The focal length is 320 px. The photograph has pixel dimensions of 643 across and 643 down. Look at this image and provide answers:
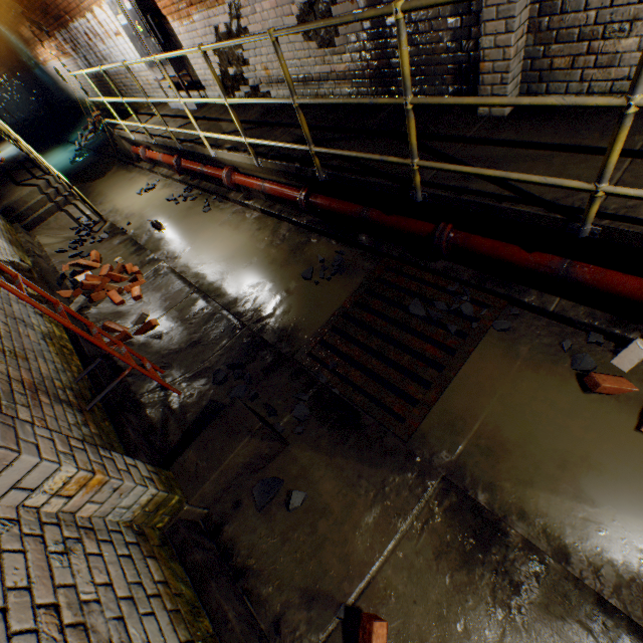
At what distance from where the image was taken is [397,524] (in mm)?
2162

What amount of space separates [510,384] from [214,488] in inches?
94.4

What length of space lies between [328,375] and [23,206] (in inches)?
337

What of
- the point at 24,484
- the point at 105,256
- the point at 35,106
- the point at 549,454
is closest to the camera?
the point at 24,484

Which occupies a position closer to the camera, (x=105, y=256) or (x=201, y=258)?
(x=201, y=258)

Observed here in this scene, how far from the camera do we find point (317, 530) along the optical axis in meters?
2.20

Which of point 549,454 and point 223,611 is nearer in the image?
point 223,611

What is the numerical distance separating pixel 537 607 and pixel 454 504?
59 centimetres

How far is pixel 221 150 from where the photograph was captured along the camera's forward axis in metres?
4.91

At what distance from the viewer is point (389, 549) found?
2.08m

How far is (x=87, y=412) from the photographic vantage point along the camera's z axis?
261 cm

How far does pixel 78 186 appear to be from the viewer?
9.78 m

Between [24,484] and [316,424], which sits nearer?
[24,484]

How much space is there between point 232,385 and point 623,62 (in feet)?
13.7

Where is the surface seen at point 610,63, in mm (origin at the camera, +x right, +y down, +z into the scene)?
(2222, -1982, 2473)

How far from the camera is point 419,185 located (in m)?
2.76

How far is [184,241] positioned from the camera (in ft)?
18.7

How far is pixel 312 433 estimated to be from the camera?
2732mm

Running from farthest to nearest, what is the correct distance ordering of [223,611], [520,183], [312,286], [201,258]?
[201,258] > [312,286] > [520,183] > [223,611]

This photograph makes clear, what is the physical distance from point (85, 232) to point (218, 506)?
6991mm

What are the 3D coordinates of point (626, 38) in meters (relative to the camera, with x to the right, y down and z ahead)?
(2.21, -2.05, 2.33)

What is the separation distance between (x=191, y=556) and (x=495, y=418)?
90.6 inches

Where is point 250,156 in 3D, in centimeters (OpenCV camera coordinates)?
(-97, -227, 442)
